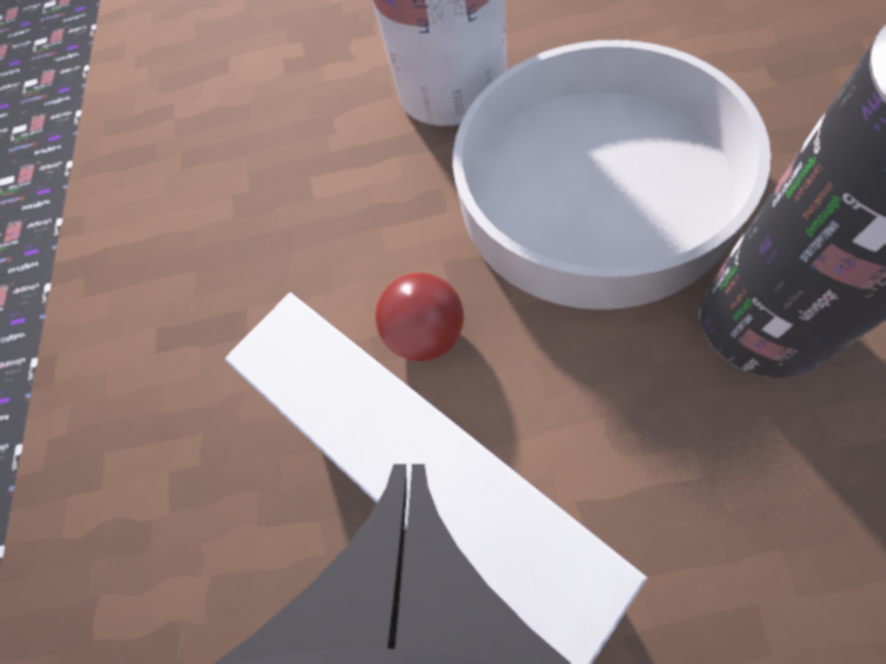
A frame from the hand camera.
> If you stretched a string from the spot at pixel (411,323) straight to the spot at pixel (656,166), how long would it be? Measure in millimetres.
157
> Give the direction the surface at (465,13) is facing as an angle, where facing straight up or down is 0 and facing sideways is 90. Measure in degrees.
90
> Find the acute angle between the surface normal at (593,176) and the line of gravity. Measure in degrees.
0
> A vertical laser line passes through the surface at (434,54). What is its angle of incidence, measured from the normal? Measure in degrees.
90
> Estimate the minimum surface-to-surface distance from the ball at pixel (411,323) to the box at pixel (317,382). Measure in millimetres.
14
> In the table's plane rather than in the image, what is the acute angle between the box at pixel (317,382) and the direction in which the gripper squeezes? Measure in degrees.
41
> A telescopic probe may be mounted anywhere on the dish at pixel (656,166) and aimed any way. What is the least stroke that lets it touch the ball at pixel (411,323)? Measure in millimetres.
27
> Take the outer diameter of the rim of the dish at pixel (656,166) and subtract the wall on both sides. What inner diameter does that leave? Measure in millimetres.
133
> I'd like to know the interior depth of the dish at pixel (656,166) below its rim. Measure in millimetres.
28
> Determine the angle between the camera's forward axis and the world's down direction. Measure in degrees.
25
